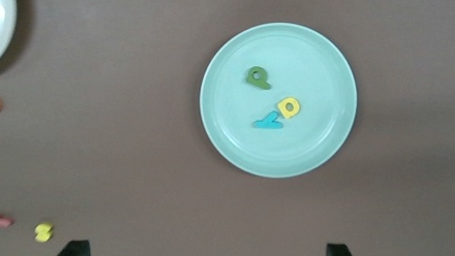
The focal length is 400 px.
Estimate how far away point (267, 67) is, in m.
0.522
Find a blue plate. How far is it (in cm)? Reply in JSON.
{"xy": [278, 130], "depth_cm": 53.5}
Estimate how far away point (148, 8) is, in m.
0.520
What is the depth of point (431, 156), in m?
0.538
